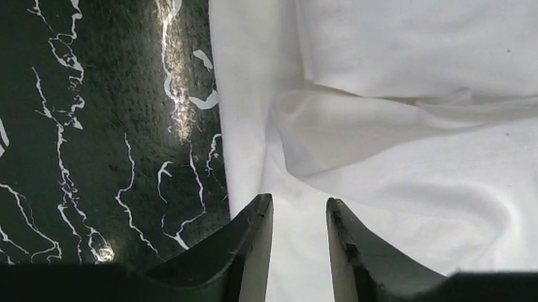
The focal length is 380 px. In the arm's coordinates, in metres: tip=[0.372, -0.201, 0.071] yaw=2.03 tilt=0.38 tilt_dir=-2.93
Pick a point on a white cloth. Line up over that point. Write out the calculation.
White cloth: pixel (414, 70)
Going straight down, the gripper lands at: (293, 165)
Offset right in the image ≈ 0.057 m
Offset up in the image ≈ 0.041 m
Image right, in the arm's axes = (cos(yaw), sin(yaw)) = (cos(2.03), sin(2.03)) = (-0.443, 0.896)
Image up, in the arm's axes = (-sin(yaw), cos(yaw)) = (-0.896, -0.443)
Move = offset right · image right + offset up · image up = 0.057 · (-0.443, 0.896) + 0.041 · (-0.896, -0.443) = (-0.062, 0.033) m
Goal = tip + move = (0.372, -0.201) + (-0.062, 0.033) = (0.310, -0.168) m
Distance to move = √((-0.062)² + 0.033²) = 0.070 m
Lined up to begin with (within 0.02 m)? 0.070 ≥ 0.02, so no
